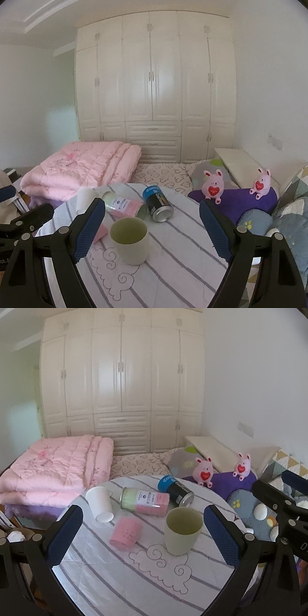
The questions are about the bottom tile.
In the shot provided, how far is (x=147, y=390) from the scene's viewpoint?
176.8 centimetres

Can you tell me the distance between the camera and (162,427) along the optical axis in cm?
204.3

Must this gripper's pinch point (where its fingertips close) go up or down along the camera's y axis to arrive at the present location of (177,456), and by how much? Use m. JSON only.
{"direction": "up", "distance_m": 0.095}

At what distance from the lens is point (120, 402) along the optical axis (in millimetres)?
1781

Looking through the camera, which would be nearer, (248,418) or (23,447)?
(248,418)

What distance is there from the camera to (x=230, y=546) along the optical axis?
0.067 meters

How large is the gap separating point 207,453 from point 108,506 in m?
1.221

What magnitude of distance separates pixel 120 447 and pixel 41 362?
5.876 feet

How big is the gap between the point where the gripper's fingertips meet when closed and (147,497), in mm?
254

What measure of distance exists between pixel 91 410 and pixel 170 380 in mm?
1140

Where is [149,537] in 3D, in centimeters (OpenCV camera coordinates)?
(-0.8, 18.8, 33.1)

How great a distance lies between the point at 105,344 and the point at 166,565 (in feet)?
6.994

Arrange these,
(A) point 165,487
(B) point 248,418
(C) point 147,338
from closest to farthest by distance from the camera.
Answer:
(A) point 165,487, (B) point 248,418, (C) point 147,338

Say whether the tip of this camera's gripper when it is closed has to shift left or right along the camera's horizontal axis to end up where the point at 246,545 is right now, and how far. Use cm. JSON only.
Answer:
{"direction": "right", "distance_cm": 6.4}

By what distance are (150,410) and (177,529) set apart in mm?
1818

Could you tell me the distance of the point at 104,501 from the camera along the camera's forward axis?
1.182 feet

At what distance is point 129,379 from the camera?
1658 millimetres

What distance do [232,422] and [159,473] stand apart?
3.231 ft

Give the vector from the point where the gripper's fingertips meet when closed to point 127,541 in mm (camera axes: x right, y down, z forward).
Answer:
(-43, 130, 140)

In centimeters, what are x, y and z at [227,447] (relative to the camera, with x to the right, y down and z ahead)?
(85.9, -16.7, 155.2)

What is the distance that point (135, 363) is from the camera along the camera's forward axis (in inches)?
61.49

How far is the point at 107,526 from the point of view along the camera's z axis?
1.140 ft

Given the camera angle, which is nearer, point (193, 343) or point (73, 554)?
point (73, 554)

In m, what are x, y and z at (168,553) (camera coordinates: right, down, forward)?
(0.037, 0.211, 0.290)

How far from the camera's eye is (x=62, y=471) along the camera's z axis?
847 mm

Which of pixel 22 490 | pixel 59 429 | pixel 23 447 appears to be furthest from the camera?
pixel 23 447
